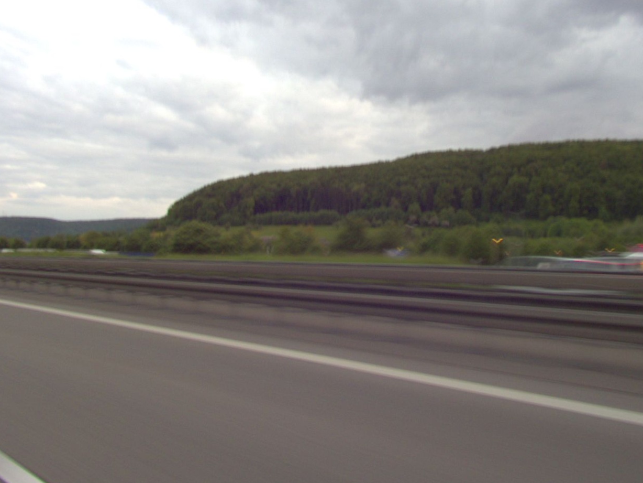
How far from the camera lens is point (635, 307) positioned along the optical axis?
788 cm

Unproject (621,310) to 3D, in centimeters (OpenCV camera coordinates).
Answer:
(462, 103, 812)

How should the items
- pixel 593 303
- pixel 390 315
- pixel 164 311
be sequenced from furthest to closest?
pixel 164 311, pixel 593 303, pixel 390 315

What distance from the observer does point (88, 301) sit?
601 inches

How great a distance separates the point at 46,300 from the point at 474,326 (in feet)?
44.4

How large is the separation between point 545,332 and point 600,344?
1.91 feet

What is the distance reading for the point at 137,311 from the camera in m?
13.0

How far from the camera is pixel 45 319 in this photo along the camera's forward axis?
1162cm

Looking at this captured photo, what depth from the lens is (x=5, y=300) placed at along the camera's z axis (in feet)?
51.8

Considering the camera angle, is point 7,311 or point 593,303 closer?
point 593,303

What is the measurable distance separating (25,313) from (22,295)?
5.86 metres

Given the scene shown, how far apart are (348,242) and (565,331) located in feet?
239

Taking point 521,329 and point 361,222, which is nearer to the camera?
point 521,329

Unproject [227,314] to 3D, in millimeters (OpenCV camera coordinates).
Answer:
(-2143, 1621, 11885)

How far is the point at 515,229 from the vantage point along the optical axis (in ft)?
133

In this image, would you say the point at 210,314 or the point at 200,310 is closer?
the point at 210,314

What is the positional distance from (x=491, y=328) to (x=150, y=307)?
9.83 meters

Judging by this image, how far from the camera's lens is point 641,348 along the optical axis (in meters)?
5.67

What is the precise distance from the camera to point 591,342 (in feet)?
19.6

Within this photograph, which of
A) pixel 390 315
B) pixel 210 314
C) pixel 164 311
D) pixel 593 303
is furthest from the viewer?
pixel 164 311

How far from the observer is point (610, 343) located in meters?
5.85

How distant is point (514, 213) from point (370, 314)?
35.4 metres

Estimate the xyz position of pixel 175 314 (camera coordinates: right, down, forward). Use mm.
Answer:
(-3307, 1595, 11794)
